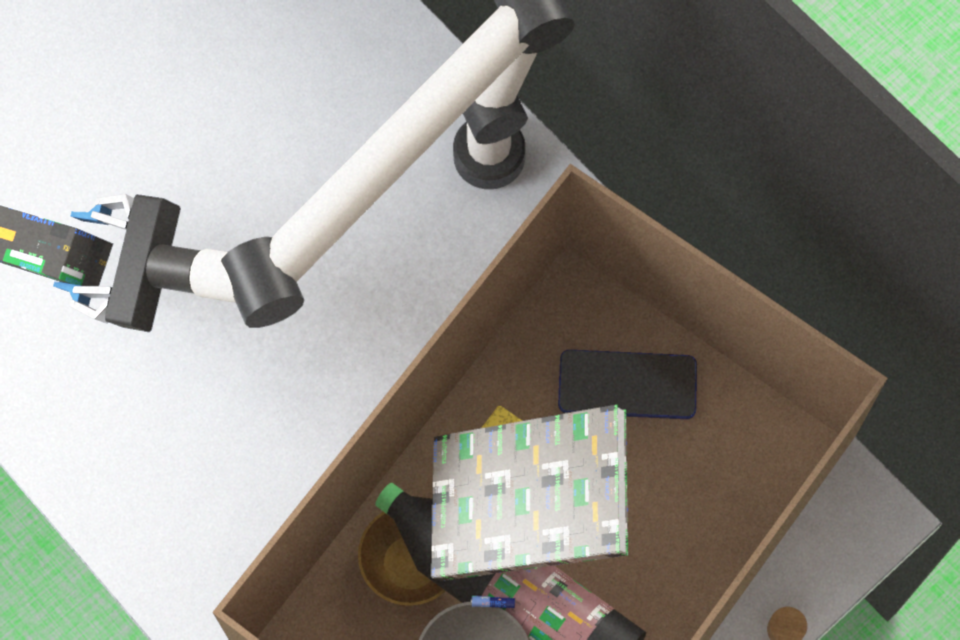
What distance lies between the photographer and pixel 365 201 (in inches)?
85.84

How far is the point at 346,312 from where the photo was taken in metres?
2.472

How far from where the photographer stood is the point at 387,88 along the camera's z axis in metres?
2.566

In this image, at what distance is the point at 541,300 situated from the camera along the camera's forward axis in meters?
2.472

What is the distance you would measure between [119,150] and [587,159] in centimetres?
67.8

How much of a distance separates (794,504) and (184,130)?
866mm

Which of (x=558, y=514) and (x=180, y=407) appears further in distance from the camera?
(x=180, y=407)

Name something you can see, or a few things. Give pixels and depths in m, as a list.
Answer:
- book (530, 494): 2.177 m
- battery (493, 602): 2.207 m

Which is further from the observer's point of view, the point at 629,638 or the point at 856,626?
the point at 856,626

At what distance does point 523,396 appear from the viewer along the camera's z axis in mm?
2434

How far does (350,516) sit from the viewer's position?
7.811 feet

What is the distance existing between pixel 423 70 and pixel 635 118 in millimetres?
277

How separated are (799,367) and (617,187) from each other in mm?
630

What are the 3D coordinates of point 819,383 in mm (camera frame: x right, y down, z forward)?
(365, 68, 2328)

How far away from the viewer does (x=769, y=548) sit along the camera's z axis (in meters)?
2.247

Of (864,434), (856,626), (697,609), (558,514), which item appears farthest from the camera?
(856,626)

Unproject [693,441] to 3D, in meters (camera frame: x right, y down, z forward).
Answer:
(0.238, 0.135, 2.415)

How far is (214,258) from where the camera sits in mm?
2186
